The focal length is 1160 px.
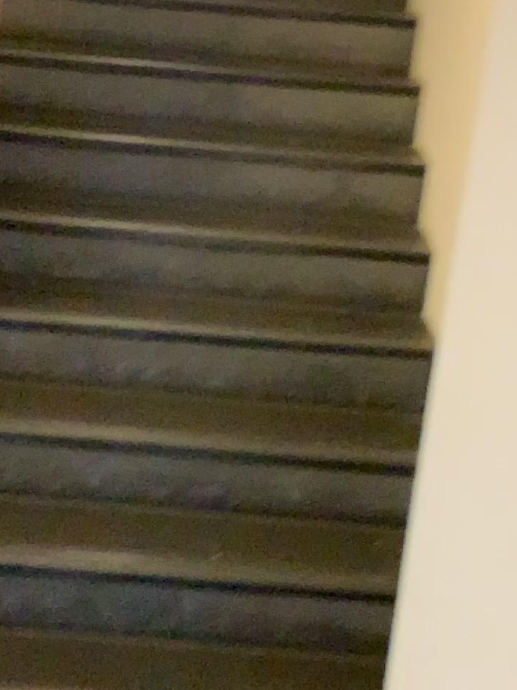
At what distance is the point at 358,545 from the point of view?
2458 mm

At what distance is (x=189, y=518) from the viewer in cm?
247

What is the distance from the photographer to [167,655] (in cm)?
230

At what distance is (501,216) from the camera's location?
85 centimetres

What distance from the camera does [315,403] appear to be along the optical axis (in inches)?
105

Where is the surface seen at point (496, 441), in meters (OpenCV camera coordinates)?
(0.18, 0.07, 0.88)

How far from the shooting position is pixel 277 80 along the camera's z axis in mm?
3367

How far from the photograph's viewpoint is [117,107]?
323 centimetres

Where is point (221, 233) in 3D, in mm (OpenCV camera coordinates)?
(-94, -285, 2978)

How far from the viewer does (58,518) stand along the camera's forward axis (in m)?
2.43

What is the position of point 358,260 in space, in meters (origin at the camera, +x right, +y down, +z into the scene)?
(0.25, -0.21, 2.91)

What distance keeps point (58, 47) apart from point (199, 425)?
4.60 ft

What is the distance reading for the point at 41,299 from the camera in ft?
9.34
